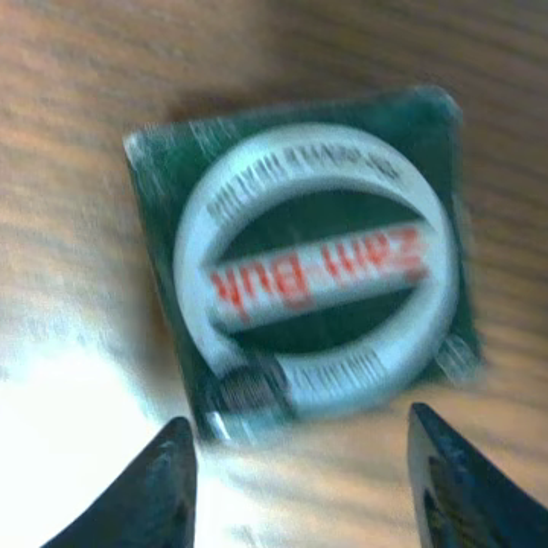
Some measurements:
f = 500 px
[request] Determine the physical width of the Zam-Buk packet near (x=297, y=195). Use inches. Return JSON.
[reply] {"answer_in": 2.5}
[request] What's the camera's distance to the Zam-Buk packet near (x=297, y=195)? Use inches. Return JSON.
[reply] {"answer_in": 3.7}
